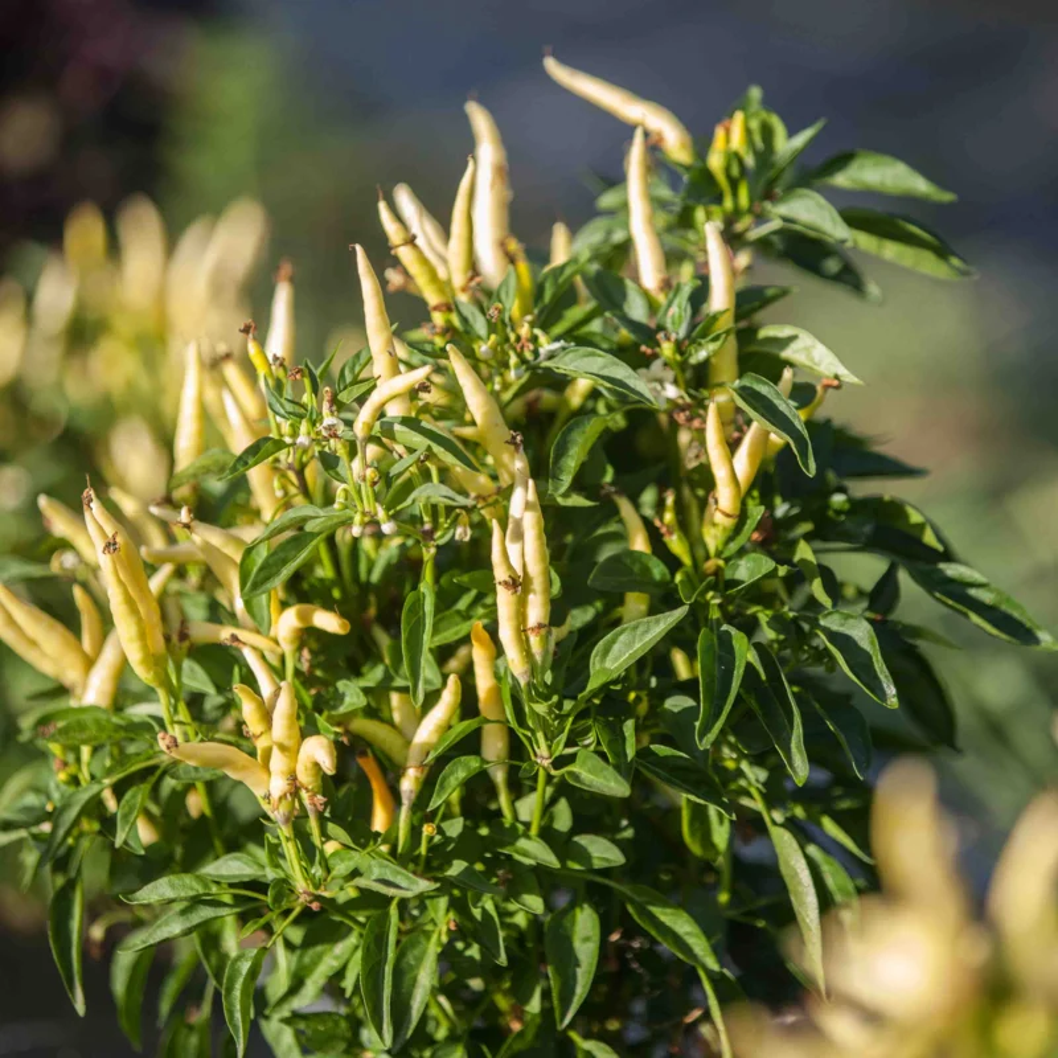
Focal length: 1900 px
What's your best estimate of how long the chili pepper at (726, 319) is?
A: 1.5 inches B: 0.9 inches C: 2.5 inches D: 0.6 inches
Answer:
C: 2.5 inches
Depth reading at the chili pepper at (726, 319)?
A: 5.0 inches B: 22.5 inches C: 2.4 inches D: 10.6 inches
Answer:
B: 22.5 inches
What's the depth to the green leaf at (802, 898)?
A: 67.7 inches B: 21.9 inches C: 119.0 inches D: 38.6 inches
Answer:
B: 21.9 inches
